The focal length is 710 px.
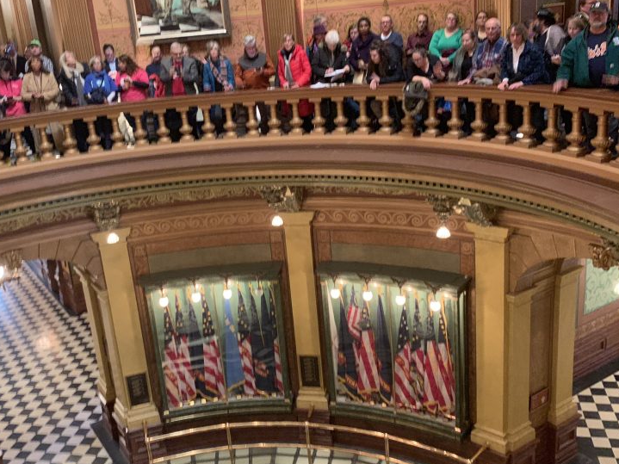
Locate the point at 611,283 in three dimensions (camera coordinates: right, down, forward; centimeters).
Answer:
(514, 88, 1253)

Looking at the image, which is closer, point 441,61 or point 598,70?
point 598,70

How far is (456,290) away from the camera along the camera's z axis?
9.39m

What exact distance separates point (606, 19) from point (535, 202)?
6.16 ft

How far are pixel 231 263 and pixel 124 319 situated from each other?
5.91 ft

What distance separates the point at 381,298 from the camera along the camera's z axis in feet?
33.2

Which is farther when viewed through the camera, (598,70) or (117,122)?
(117,122)

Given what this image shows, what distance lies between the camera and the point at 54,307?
56.7ft

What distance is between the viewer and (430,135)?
870cm

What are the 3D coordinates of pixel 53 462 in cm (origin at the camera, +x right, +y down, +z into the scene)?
(-405, 366, 1110)

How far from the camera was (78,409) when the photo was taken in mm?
12661

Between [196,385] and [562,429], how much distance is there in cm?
538

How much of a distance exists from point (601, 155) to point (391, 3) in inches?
194

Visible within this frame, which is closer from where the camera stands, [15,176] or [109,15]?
[15,176]

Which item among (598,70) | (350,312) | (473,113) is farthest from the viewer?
(350,312)

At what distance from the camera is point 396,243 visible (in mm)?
9970

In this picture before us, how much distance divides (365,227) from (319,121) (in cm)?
164

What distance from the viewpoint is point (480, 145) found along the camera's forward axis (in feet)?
26.7

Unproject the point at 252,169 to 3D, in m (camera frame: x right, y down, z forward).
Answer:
(-0.76, -0.84, 9.50)

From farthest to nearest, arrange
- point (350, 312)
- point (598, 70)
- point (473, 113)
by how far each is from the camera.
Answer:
point (350, 312)
point (473, 113)
point (598, 70)

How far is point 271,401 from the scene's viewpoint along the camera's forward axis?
36.9 feet

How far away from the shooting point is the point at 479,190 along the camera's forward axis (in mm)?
8204

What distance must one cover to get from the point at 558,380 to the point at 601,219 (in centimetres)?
410
